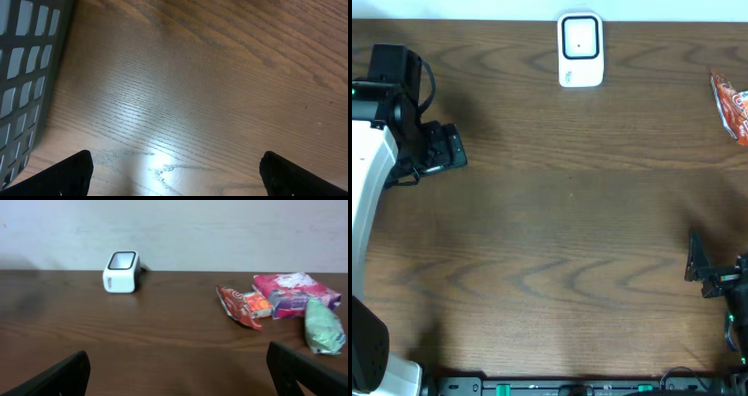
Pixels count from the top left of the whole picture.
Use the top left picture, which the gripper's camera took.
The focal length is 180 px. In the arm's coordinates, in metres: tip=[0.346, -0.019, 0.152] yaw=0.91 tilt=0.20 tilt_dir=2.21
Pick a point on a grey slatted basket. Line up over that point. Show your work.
Grey slatted basket: pixel (22, 64)
Going straight down, the gripper lands at: (168, 92)
Error right in the image ≈ -0.126 m
Error up in the image ≈ 0.044 m
Image right, in the arm's axes = (cos(yaw), sin(yaw)) = (cos(0.91), sin(0.91)) = (0.614, 0.790)
Image up, in the arm's axes = (-sin(yaw), cos(yaw)) = (-0.790, 0.614)
Move = error right × image right + error up × image up = -0.126 × (0.614, 0.790) + 0.044 × (-0.790, 0.614) = (-0.112, -0.073) m
Goal = tip + move = (0.346, -0.019) + (-0.112, -0.073) = (0.234, -0.092) m
Distance to move = √((-0.112)² + (-0.073)²) = 0.134 m
Lined up to begin with (within 0.02 m)? 0.134 ≥ 0.02, so no
